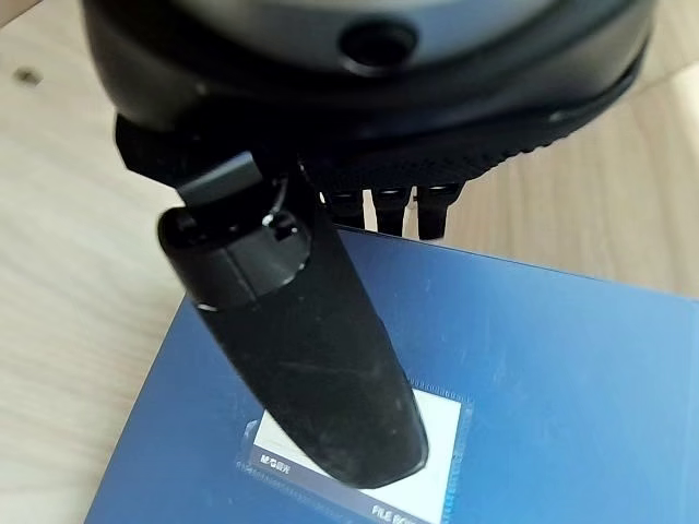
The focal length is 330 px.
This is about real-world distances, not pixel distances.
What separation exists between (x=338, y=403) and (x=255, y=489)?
6.5cm

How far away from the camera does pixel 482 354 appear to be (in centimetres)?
10.5

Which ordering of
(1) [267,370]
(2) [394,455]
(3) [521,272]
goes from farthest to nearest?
1. (3) [521,272]
2. (2) [394,455]
3. (1) [267,370]

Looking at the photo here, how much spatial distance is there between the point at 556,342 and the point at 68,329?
0.768ft

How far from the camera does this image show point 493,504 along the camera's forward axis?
0.308 feet

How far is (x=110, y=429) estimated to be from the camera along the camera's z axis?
18.5 cm

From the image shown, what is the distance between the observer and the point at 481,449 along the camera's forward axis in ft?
0.32

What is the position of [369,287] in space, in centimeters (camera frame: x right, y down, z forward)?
(0.8, 0.6, 11.9)

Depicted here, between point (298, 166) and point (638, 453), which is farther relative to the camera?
point (638, 453)

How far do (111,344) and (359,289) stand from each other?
19.3 centimetres

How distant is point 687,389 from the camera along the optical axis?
0.289ft

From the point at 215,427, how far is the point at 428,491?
7.6cm

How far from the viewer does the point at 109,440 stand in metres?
0.18

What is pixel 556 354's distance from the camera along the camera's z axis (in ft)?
0.33

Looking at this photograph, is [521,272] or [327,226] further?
[521,272]

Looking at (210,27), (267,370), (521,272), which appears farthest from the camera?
(521,272)

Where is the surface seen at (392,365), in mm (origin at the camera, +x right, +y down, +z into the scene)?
(10, 22, 77)

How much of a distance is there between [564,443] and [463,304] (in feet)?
0.15

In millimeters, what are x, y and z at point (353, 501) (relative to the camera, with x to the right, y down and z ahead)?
(2, 72, 103)

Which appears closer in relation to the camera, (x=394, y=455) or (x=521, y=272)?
(x=394, y=455)

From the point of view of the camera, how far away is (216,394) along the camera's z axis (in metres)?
0.12

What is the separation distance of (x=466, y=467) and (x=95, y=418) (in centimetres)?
19.3

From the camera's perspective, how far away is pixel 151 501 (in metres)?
0.12
